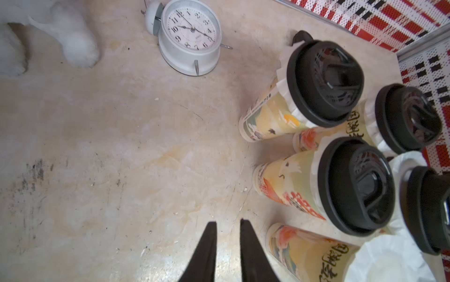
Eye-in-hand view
<question>In a mirror-image copy of the picture, is the black lid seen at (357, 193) farther right than the white alarm clock?</question>
<answer>no</answer>
<question>Measured horizontally, which is nearer the right border of the photo: the black lid or the white alarm clock?</question>
<answer>the black lid</answer>
<question>In 'the white alarm clock is ___ the camera than the black lid', which phrase, closer to or farther from, would make the sentence wrong?</question>
<answer>closer to</answer>
<question>Suppose a radar at the camera lens pinged once. Would the echo off the black lid arrive after the echo off the white alarm clock?</question>
<answer>no</answer>
<question>If this image loads line by line from the bottom up, which of the white alarm clock or the black lid appears on screen first?</question>
<answer>the black lid</answer>
